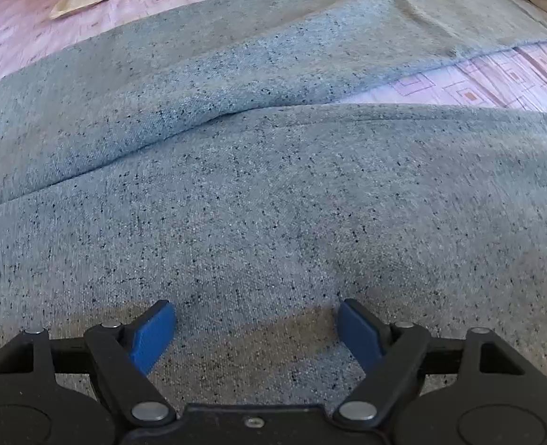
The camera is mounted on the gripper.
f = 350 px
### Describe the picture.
A robot gripper with two blue-tipped fingers is over a large grey, partly folded cloth lying on a pink patterned surface.

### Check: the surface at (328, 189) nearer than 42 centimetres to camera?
Yes

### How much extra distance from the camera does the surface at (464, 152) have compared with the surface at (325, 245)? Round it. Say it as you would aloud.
Three centimetres

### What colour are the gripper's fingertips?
The gripper's fingertips are blue.

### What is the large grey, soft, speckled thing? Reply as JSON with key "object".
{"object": "cloth"}

